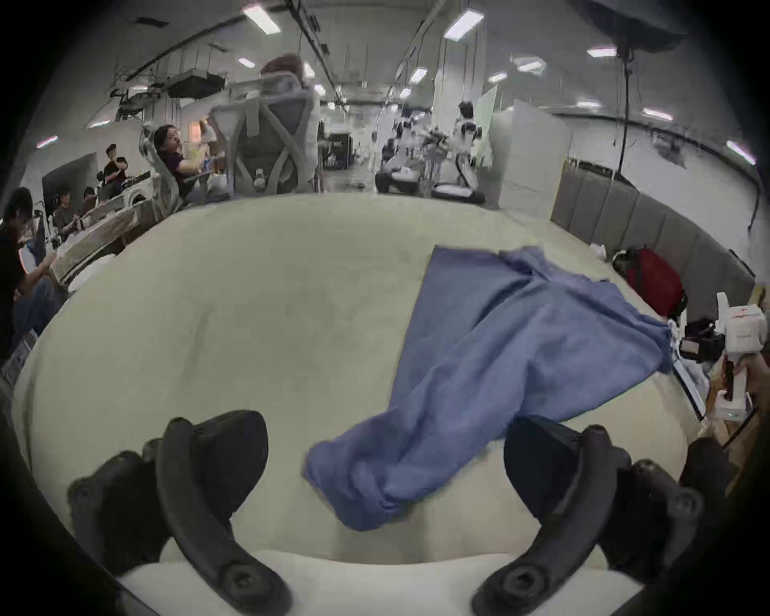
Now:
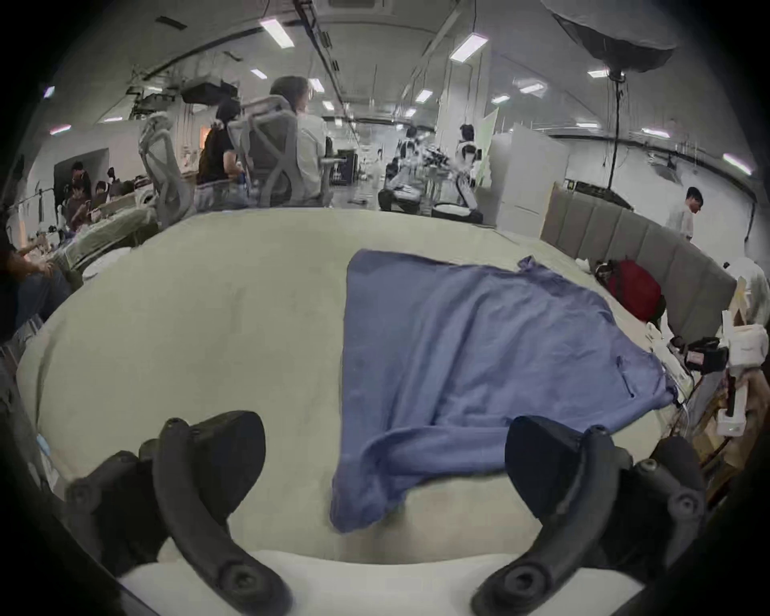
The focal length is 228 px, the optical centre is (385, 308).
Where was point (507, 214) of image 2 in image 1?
[510, 194]
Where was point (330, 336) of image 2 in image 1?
[308, 379]
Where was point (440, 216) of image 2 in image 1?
[441, 197]
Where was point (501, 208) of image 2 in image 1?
[504, 188]
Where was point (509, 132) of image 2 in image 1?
[509, 109]
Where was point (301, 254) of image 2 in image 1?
[280, 251]
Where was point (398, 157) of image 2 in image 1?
[394, 138]
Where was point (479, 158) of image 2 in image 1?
[479, 136]
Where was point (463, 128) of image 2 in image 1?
[462, 105]
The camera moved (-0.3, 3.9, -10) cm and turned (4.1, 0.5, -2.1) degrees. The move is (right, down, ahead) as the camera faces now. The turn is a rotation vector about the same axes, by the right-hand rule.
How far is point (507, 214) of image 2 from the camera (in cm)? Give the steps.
In image 1: (510, 194)
Lens distortion: too large to triangulate
Depth ≈ 288.4 cm
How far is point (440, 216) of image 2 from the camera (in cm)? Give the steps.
In image 1: (441, 197)
Lens distortion: too large to triangulate
Depth ≈ 295.9 cm
